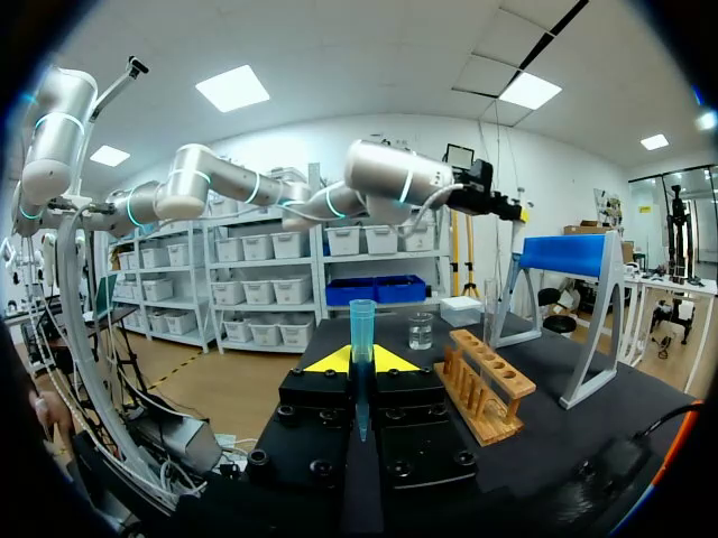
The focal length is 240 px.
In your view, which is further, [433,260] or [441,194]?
[433,260]

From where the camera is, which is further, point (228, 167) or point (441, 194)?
point (228, 167)

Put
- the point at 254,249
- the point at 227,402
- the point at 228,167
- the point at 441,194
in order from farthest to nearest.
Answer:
the point at 254,249
the point at 227,402
the point at 228,167
the point at 441,194

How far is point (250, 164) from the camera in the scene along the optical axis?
248.3 centimetres

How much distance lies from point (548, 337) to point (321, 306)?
178.4cm

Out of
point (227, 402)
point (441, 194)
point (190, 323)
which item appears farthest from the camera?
point (190, 323)

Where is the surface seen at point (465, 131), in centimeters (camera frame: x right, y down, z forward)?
(126.1, -161.9, 243.3)

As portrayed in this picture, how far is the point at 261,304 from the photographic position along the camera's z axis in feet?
6.73

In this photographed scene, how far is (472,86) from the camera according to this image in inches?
68.63

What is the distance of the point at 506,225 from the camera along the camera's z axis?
246.8cm

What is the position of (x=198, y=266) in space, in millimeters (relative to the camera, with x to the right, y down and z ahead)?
(-1797, 49, 2116)

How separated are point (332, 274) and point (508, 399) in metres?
2.33

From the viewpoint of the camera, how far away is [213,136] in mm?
2336

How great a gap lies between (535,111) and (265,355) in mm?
4231

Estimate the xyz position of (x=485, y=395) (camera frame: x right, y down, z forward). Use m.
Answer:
(0.159, 0.174, 0.243)

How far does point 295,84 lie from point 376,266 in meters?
2.08

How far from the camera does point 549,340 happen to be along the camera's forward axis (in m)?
0.45

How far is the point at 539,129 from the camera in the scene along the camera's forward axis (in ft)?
7.56

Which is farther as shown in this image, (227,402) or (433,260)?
(433,260)

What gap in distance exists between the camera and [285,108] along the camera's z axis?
213.0 cm

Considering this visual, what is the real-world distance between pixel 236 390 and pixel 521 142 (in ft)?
13.95

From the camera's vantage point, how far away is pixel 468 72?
60.04 inches

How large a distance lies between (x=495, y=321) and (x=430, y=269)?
2.29m
